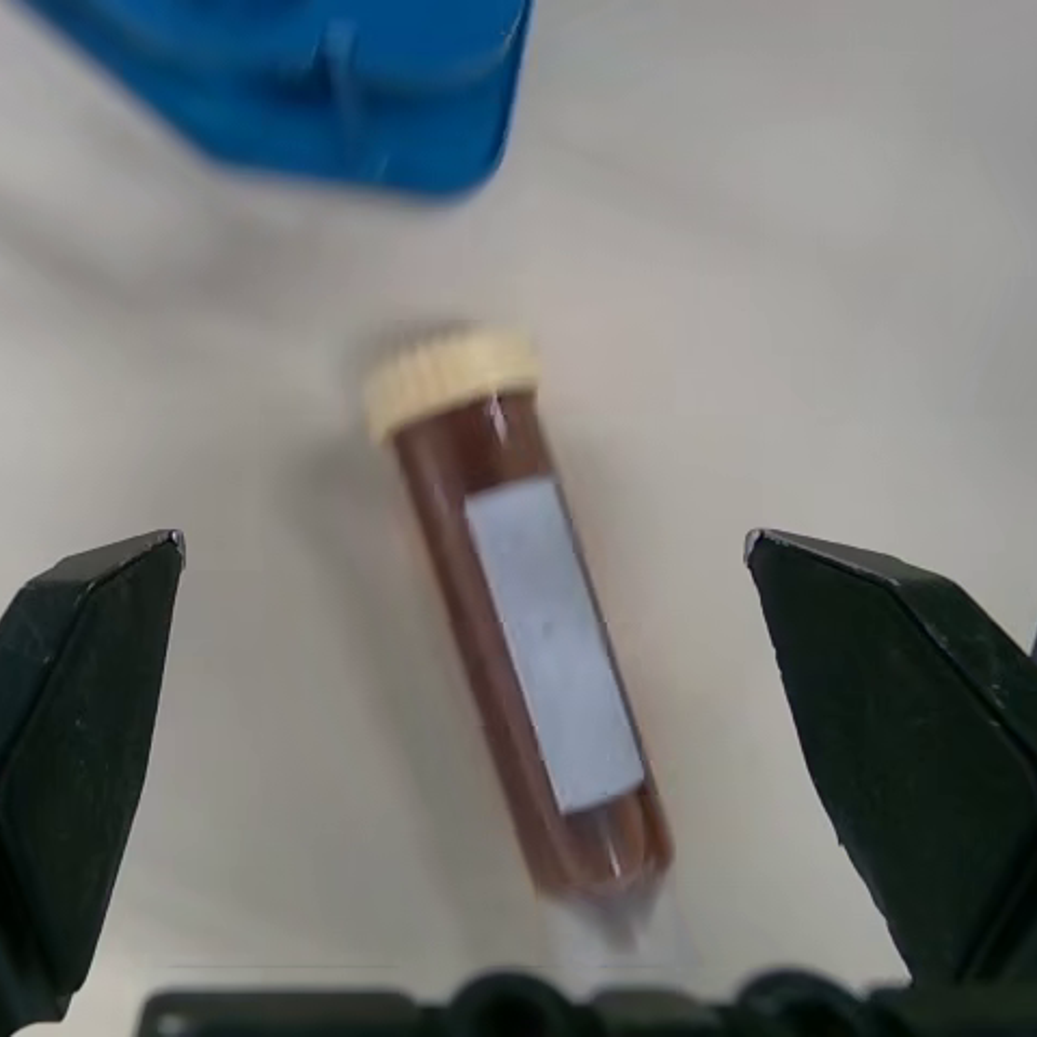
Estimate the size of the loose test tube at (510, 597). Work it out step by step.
Actual size ≈ 10.6 cm
Opposite edges: (436, 337), (595, 894)
Size in the image = √((595 − 436)² + (894 − 337)²) = 579 px
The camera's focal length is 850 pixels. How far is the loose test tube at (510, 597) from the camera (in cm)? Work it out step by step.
Depth = focal length × actual size ÷ size in the image = 850 × 10.6 ÷ 579 = 15.6 cm
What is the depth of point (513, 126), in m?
0.19
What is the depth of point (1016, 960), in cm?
6.4
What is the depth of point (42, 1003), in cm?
6.9
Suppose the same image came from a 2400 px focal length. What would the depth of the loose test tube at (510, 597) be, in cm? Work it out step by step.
Depth = focal length × actual size ÷ size in the image = 2400 × 10.6 ÷ 579 = 43.9 cm
